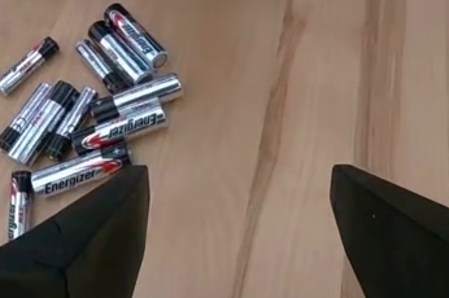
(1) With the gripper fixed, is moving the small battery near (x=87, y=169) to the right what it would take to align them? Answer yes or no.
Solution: Yes.
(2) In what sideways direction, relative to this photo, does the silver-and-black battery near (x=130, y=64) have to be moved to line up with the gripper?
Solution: Right.
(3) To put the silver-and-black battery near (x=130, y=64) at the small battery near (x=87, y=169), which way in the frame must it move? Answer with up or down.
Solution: Down.
